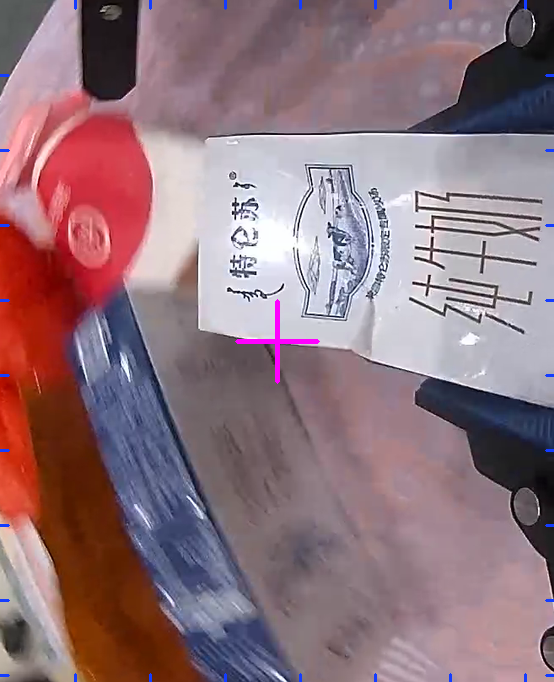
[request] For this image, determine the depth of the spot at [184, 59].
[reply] 193 millimeters
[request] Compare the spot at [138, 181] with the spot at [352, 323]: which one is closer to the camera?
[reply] The spot at [352, 323]
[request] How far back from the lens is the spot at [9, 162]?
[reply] 198 millimeters
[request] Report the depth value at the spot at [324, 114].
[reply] 157 millimeters
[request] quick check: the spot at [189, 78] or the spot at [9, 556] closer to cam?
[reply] The spot at [189, 78]
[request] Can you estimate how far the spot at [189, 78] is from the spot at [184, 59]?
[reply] 11 millimeters
